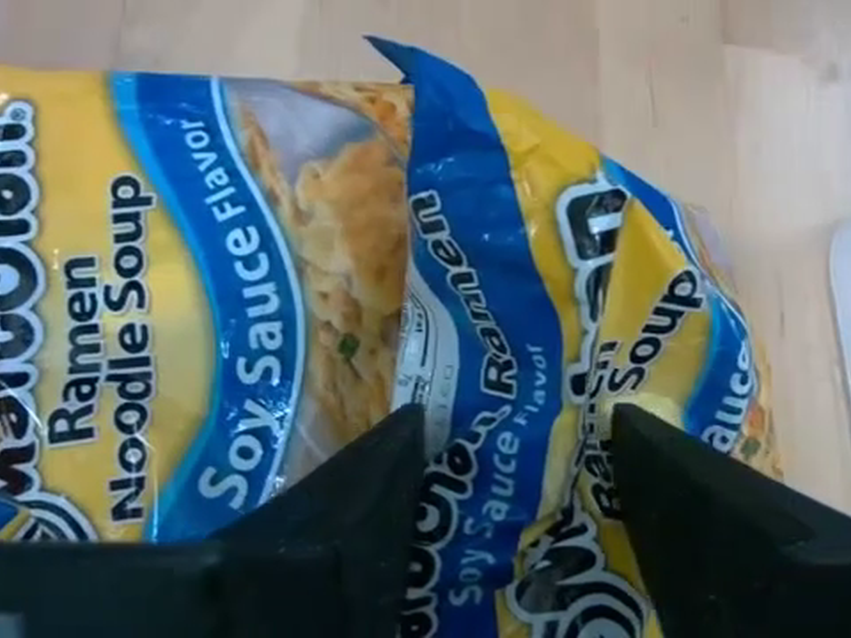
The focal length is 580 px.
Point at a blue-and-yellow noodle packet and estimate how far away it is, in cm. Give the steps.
Pixel: (573, 316)
Edges: (400, 342), (748, 329)
Size in pixels = sqrt((748 - 400)^2 + (342 - 329)^2) = 348 px
True size ≈ 6.1 cm
Distance from the camera = focal length * true size / size in pixels = 580 * 6.1 / 348 = 10.2 cm
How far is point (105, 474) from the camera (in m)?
0.10
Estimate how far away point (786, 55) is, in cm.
20.3
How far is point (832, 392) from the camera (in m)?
0.18
